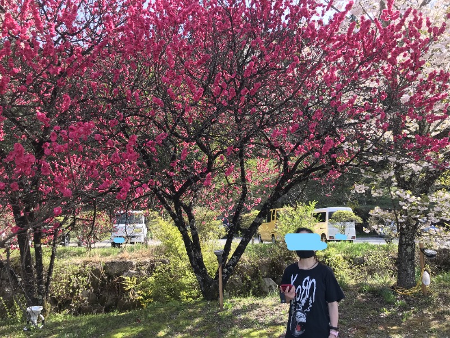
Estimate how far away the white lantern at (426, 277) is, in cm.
542.6
